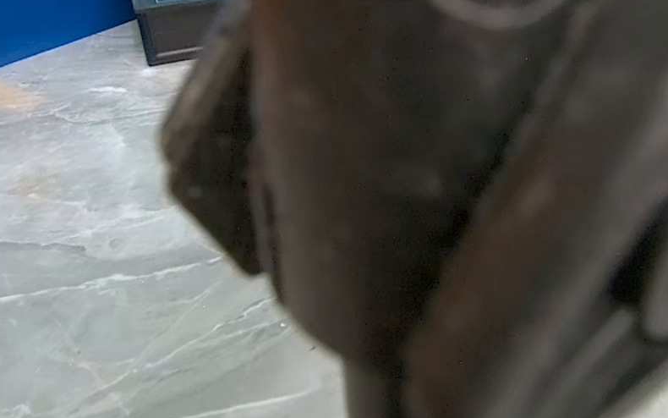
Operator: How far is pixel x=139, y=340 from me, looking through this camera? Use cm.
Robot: Approx. 22.7 centimeters.
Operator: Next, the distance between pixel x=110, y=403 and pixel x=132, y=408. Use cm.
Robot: Approx. 0.8 centimeters.
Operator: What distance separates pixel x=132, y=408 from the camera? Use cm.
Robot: Approx. 20.5 centimeters.
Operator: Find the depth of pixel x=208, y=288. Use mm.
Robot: Approx. 244 millimeters.
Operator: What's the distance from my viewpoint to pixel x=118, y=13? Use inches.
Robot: Approx. 21.2 inches.
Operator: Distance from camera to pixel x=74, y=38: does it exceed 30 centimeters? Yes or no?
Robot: Yes.
